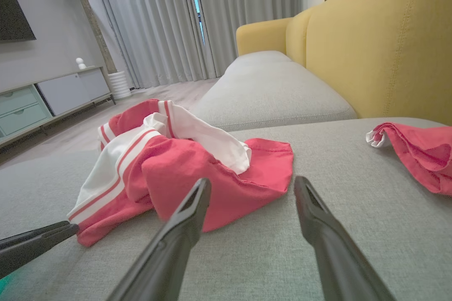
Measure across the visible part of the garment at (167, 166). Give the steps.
Real span ≈ 25.1 cm
Opposite edges: (88, 176), (291, 151)
Span in the image = √((291 - 88)² + (176 - 151)²) = 205 px
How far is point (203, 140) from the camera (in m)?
0.243
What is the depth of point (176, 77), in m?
3.580
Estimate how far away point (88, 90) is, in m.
2.329
